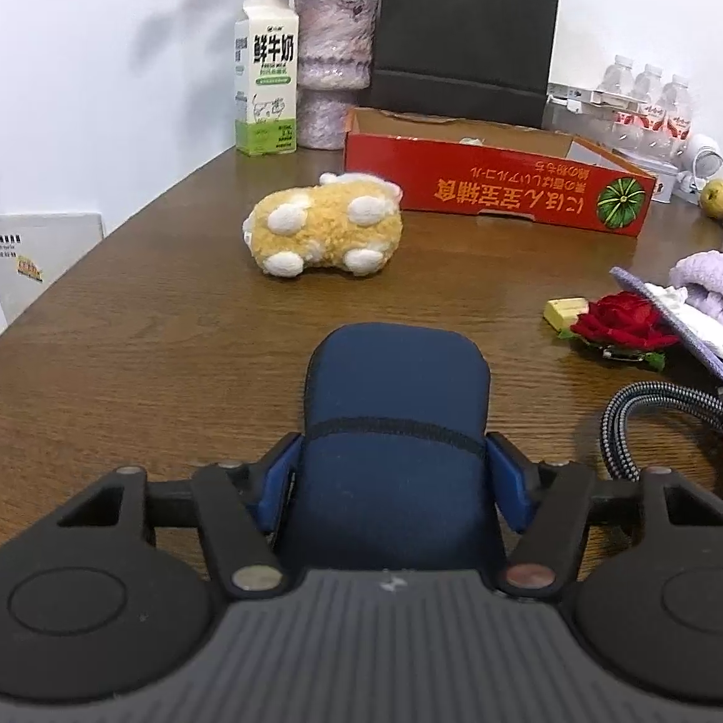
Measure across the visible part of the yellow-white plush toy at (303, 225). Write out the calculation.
Actual span ≈ 10.4 cm
Opposite edges: (242, 227), (401, 222)
Span in the image = √((401 − 242)² + (227 − 222)²) = 159 px
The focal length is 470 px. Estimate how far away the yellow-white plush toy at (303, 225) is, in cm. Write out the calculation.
Depth = focal length × actual span / span in the image = 470 × 10.4 / 159 = 30.7 cm
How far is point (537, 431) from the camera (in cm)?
20.4
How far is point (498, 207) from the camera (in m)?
0.439
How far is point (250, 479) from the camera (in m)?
0.106
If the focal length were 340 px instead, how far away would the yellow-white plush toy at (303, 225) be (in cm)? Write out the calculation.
Depth = focal length × actual span / span in the image = 340 × 10.4 / 159 = 22.2 cm
